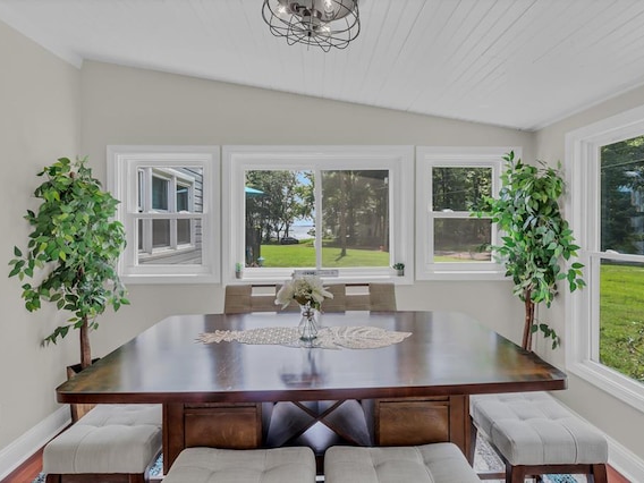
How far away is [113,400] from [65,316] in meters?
2.14

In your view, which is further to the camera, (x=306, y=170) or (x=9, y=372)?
(x=306, y=170)

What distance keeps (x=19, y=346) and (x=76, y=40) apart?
209 centimetres

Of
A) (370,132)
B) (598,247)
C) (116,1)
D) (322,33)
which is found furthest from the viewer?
(370,132)

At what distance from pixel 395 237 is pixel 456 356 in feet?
6.50

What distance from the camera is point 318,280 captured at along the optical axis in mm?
1988

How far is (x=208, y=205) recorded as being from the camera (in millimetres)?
3536

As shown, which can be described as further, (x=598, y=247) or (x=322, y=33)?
(x=598, y=247)

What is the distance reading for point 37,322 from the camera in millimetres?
2811

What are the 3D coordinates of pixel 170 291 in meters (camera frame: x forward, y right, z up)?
(3.48, -1.27, -0.42)

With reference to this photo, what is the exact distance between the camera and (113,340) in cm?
345

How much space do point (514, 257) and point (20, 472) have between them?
11.5 ft

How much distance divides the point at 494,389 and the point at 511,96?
2.07 meters

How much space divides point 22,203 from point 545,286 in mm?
3547

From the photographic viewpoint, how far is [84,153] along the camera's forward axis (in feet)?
11.1

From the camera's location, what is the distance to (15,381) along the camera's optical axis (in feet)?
8.48

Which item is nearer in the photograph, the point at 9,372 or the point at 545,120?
the point at 9,372

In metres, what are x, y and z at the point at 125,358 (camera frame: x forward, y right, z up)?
(1.77, -0.84, -0.50)

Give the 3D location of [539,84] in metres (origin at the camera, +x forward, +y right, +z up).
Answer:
(2.42, 1.31, 0.94)

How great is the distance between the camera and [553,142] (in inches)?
123

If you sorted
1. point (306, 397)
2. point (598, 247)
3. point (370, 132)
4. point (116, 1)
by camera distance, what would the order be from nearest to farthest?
point (306, 397), point (116, 1), point (598, 247), point (370, 132)

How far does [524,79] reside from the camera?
2386mm

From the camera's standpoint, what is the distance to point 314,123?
3.44 m
